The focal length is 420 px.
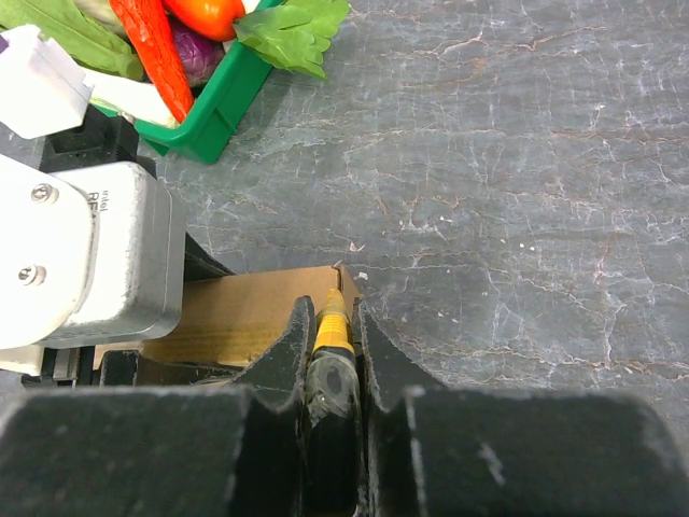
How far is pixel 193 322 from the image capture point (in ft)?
0.776

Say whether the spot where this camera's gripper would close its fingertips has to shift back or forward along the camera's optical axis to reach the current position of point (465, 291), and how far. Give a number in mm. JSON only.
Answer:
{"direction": "forward", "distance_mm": 151}

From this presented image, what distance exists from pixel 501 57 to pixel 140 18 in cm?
30.3

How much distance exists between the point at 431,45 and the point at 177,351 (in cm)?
33.7

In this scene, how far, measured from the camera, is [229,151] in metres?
0.395

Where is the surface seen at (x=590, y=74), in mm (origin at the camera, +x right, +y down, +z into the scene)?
(201, -149, 337)

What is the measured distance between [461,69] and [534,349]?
0.244 metres

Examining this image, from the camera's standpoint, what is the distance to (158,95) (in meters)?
0.360

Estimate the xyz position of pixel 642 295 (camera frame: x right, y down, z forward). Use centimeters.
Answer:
(19.6, 2.4, 27.3)

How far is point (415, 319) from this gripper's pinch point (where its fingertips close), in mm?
164

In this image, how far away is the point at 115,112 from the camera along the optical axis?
1.182 ft

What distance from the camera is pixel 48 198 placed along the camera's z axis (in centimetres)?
9.5

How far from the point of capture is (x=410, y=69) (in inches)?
14.94

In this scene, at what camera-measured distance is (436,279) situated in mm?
308

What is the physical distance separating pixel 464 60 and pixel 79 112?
0.348 m

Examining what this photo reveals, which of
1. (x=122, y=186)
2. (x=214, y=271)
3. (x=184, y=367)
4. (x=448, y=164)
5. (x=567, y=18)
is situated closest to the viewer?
(x=122, y=186)

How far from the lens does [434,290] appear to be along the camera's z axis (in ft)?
1.004

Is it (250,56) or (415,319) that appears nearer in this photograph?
(415,319)

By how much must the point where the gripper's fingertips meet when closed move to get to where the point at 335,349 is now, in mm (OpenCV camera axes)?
(1, 2, -54)

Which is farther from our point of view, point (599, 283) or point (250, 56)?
point (250, 56)

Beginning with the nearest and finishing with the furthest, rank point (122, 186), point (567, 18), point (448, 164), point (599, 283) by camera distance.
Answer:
point (122, 186) < point (599, 283) < point (448, 164) < point (567, 18)

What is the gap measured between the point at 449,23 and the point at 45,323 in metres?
0.412

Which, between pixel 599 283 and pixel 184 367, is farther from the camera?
pixel 599 283

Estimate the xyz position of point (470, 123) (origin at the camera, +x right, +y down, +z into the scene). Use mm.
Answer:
(106, -112, 346)

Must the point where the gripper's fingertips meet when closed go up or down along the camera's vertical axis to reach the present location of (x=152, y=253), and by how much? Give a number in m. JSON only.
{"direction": "up", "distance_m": 0.020}

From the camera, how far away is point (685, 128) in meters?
0.304

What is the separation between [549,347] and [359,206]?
17.3cm
